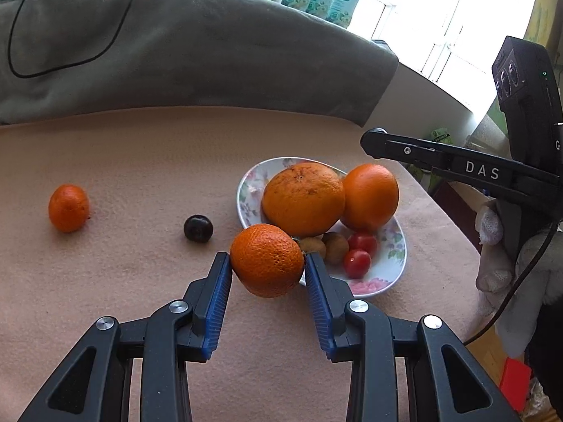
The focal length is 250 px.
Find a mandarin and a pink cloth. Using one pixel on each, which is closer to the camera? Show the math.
Mandarin: pixel (266, 259), depth ≈ 10.2 cm
Pink cloth: pixel (111, 291), depth ≈ 14.7 cm
Depths: 10.2 < 14.7
Closer: mandarin
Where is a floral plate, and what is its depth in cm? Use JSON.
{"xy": [246, 184], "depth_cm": 23.3}
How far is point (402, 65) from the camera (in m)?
0.447
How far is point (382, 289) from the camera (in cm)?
17.7
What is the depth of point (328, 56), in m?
0.366
